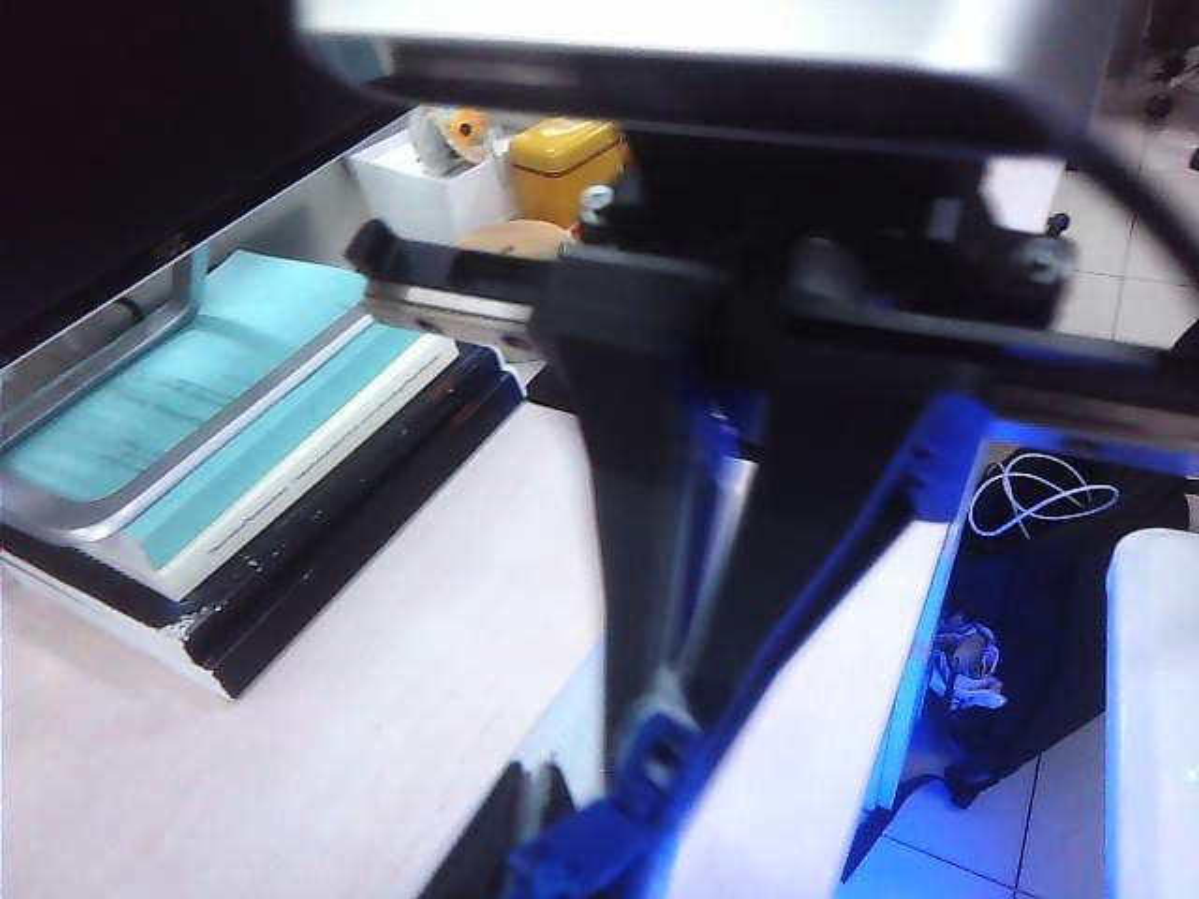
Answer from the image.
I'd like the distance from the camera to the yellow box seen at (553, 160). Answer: 66.4 centimetres
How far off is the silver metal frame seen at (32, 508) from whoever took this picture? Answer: 45.5 centimetres
